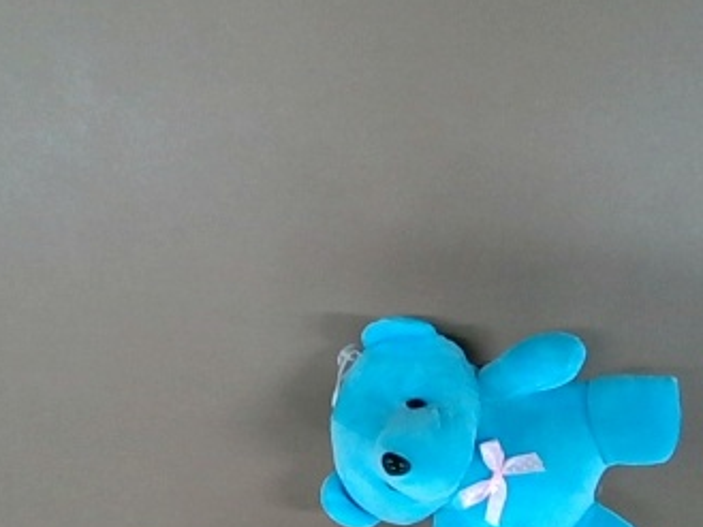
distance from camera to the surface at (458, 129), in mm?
508 mm or so.
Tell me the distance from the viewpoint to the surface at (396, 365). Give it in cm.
The depth is 48.0 cm.
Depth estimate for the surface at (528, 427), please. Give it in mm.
About 486 mm from the camera.
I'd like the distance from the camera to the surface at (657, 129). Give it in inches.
Its depth is about 20.0 in.
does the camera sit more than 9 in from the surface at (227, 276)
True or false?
True
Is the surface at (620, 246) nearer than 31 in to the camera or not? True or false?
True
